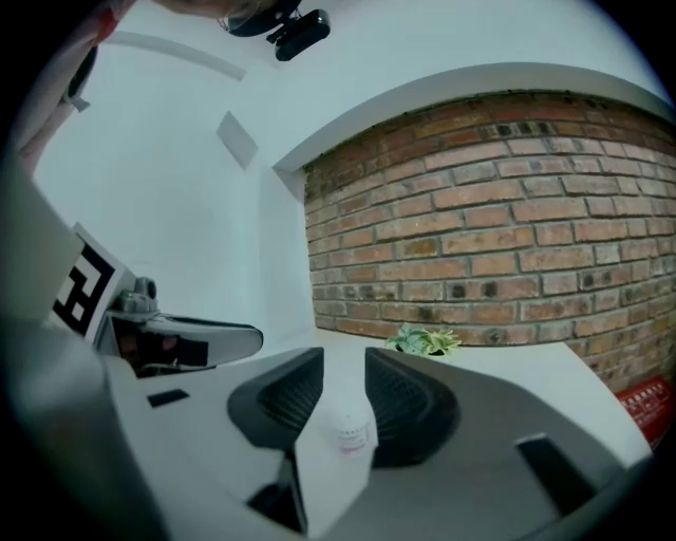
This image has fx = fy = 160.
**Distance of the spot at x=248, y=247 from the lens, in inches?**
20.9 in

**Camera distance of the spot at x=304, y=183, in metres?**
0.641 m

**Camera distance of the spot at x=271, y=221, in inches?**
21.1 in

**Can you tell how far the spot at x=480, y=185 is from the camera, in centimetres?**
28.9 cm

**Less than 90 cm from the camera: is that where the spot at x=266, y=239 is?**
yes

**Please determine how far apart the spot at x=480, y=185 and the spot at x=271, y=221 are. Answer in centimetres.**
64.1 cm

